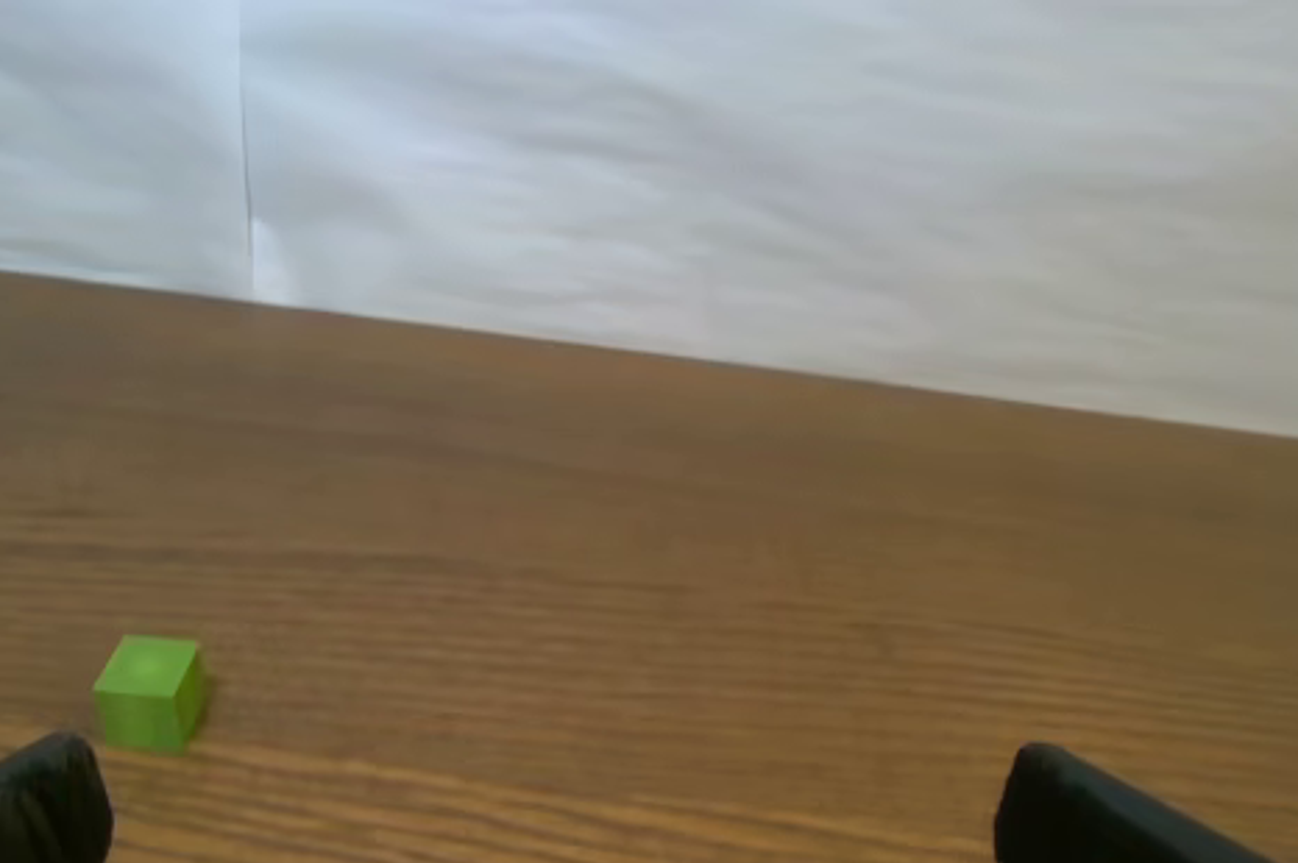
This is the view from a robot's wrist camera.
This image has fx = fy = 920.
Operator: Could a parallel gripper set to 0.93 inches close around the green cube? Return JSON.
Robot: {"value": false}
